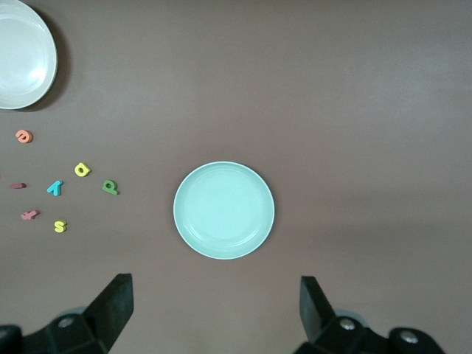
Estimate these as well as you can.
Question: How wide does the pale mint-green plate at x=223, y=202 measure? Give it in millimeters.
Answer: 198 millimeters

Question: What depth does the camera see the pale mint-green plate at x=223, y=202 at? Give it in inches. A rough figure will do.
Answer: 23 inches

